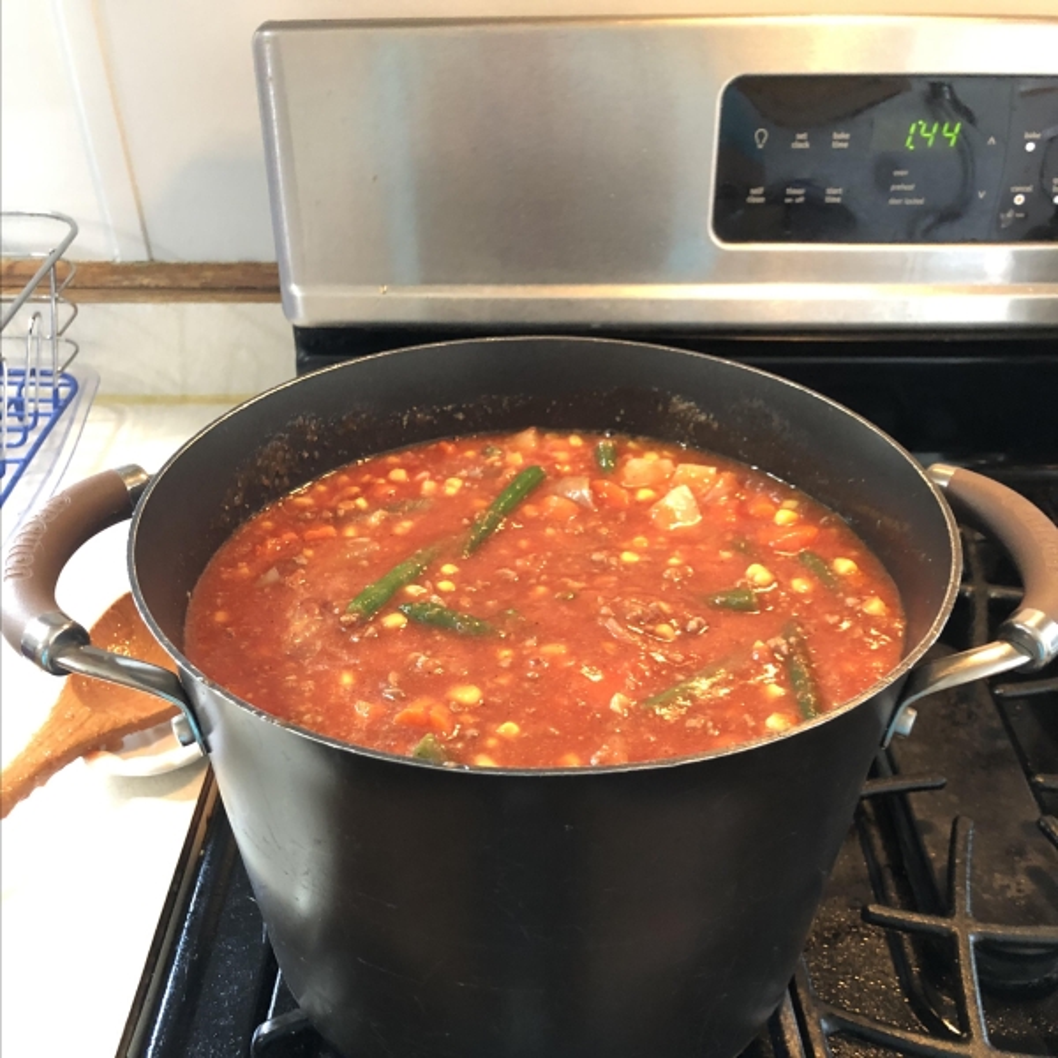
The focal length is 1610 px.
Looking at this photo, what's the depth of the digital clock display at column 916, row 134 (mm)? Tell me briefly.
Roughly 746 mm from the viewpoint.

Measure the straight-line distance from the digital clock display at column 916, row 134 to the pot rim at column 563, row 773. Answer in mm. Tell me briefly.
Roughly 387 mm.

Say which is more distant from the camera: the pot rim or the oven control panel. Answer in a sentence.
The farther one is the oven control panel.

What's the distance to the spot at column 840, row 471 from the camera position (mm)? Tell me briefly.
Somewhere near 745 mm.

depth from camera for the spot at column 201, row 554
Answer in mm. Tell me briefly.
Looks like 721 mm.

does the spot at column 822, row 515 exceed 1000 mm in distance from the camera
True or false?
false

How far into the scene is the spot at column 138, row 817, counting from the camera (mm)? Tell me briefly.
738 mm, roughly.

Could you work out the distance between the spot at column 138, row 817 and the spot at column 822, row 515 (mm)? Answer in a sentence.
They're about 350 mm apart.

